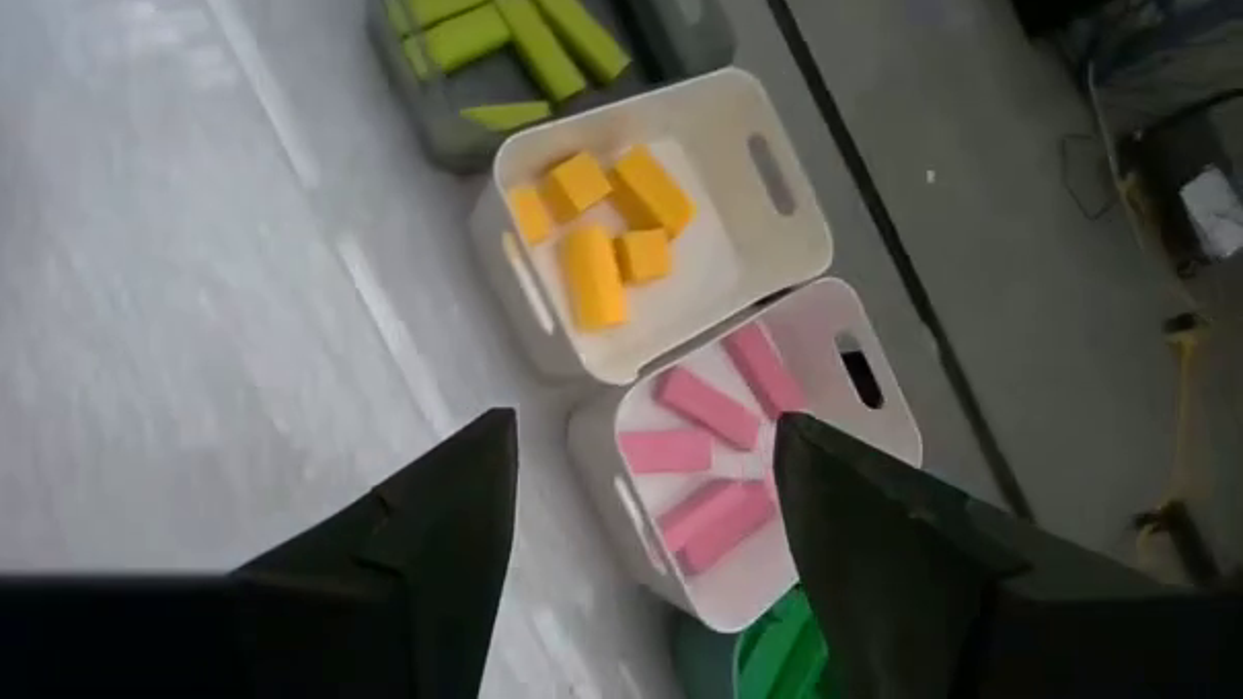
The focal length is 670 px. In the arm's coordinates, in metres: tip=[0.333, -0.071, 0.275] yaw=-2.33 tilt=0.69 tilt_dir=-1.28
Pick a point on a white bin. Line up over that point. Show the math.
White bin: pixel (752, 247)
Where the gripper would land: (410, 475)
Gap right in the picture ~ 0.223 m
Gap up in the picture ~ 0.157 m
Picture right, in the arm's axes = (cos(yaw), sin(yaw)) = (cos(-2.33), sin(-2.33)) = (-0.688, -0.725)
Picture up, in the arm's axes = (-sin(yaw), cos(yaw)) = (0.725, -0.688)
Move = gap right * picture right + gap up * picture up = 0.223 * (-0.688, -0.725) + 0.157 * (0.725, -0.688) = (-0.040, -0.270) m
New position = tip + move = (0.333, -0.071) + (-0.040, -0.270) = (0.293, -0.341) m
Length of the move = sqrt((-0.040)**2 + (-0.270)**2) = 0.273 m
Lined up before the move (within 0.02 m)? 0.273 >= 0.02, so no
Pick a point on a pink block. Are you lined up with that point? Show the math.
Pink block: pixel (683, 391)
Where the gripper would land: (410, 475)
Gap right in the picture ~ 0.164 m
Gap up in the picture ~ 0.054 m
Picture right, in the arm's axes = (cos(yaw), sin(yaw)) = (cos(-2.33), sin(-2.33)) = (-0.688, -0.725)
Picture up, in the arm's axes = (-sin(yaw), cos(yaw)) = (0.725, -0.688)
Move = gap right * picture right + gap up * picture up = 0.164 * (-0.688, -0.725) + 0.054 * (0.725, -0.688) = (-0.074, -0.156) m
New position = tip + move = (0.333, -0.071) + (-0.074, -0.156) = (0.259, -0.227) m
Length of the move = sqrt((-0.074)**2 + (-0.156)**2) = 0.173 m
Lined up (within 0.02 m)? 0.173 >= 0.02, so no
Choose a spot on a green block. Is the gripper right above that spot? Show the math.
Green block: pixel (578, 29)
Where the gripper would land: (410, 475)
Gap right in the picture ~ 0.090 m
Gap up in the picture ~ 0.289 m
Picture right, in the arm's axes = (cos(yaw), sin(yaw)) = (cos(-2.33), sin(-2.33)) = (-0.688, -0.725)
Picture up, in the arm's axes = (-sin(yaw), cos(yaw)) = (0.725, -0.688)
Move = gap right * picture right + gap up * picture up = 0.090 * (-0.688, -0.725) + 0.289 * (0.725, -0.688) = (0.148, -0.264) m
New position = tip + move = (0.333, -0.071) + (0.148, -0.264) = (0.481, -0.335) m
Length of the move = sqrt(0.148**2 + (-0.264)**2) = 0.303 m
Lined up (within 0.02 m)? 0.303 >= 0.02, so no
